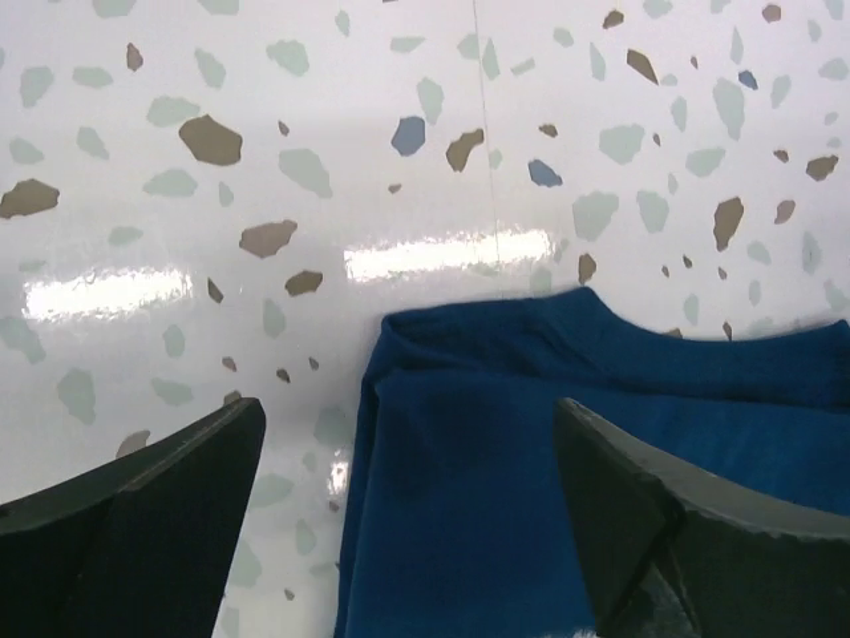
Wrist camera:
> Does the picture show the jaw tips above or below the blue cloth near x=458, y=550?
above
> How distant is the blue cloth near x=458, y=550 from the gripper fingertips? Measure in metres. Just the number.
0.065
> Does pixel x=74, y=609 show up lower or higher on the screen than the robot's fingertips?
lower
